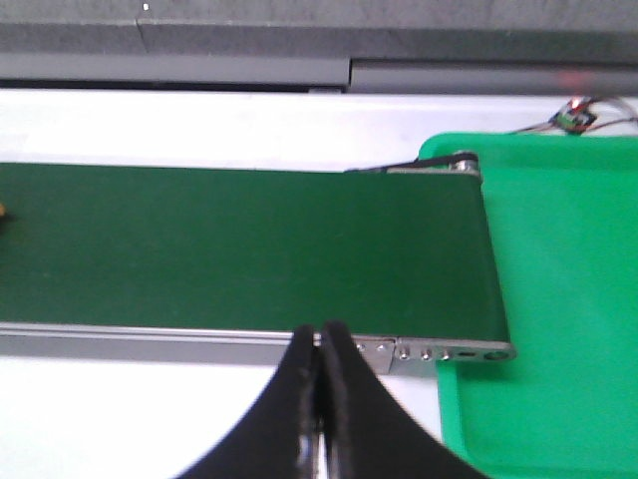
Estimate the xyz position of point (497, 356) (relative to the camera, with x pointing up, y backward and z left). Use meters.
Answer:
(-0.089, -0.342, -0.126)

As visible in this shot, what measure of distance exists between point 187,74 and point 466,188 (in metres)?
0.346

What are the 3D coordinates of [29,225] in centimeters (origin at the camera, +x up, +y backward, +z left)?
(0.2, -38.9, 22.5)

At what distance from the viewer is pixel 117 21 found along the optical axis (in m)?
0.498

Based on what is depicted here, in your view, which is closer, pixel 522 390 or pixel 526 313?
pixel 522 390

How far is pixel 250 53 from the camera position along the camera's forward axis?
1.714ft

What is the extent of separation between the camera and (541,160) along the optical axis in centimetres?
49.2

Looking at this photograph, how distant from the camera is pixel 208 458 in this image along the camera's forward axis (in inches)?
2.57

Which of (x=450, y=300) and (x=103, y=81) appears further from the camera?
(x=103, y=81)

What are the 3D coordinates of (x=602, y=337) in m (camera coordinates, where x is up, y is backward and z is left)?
(-0.089, -0.403, -0.233)

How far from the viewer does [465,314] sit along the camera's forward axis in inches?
13.48

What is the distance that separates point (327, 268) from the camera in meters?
0.365

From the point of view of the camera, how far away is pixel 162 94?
0.574 metres

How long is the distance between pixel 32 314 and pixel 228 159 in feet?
0.788

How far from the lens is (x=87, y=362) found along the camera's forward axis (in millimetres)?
397

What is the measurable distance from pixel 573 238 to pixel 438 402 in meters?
0.206

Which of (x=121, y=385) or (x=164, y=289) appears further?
(x=121, y=385)

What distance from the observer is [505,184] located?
19.27 inches

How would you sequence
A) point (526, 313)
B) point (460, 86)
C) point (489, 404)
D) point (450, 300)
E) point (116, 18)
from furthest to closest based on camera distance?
1. point (460, 86)
2. point (116, 18)
3. point (526, 313)
4. point (489, 404)
5. point (450, 300)

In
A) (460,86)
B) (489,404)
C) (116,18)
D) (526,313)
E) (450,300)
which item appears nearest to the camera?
(450,300)

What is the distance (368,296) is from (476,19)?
0.322 m

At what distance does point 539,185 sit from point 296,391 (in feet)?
1.541

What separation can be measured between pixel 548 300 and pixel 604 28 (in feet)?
0.921
